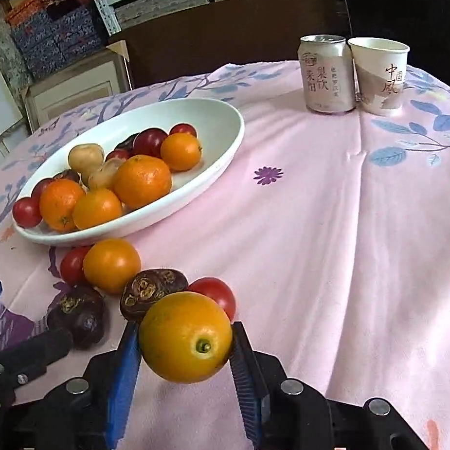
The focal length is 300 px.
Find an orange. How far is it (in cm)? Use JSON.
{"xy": [185, 334], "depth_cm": 10.1}
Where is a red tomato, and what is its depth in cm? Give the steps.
Position in the image: (214, 288)
Edge pixels: (197, 279), (236, 308)
Size in pixels = √((236 - 197)² + (308 - 279)²) = 49 px
True size ≈ 2.6 cm
Depth = focal length × true size / size in pixels = 300 × 2.6 / 49 = 15.9 cm
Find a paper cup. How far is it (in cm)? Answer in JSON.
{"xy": [379, 60], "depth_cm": 20.9}
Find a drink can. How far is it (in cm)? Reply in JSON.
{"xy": [325, 56], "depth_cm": 24.1}
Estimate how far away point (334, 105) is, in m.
0.279
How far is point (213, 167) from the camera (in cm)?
21.0
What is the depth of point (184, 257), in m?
0.210
